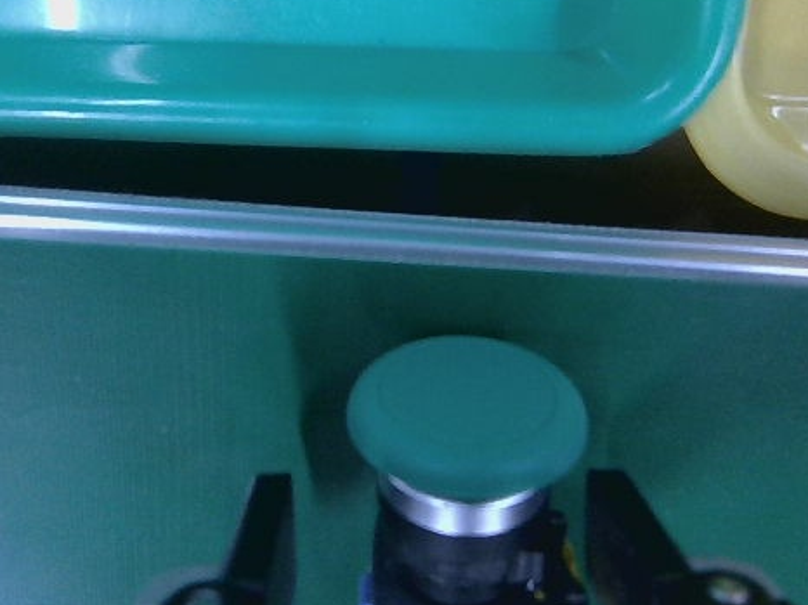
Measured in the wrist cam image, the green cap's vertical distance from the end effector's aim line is three centimetres up.
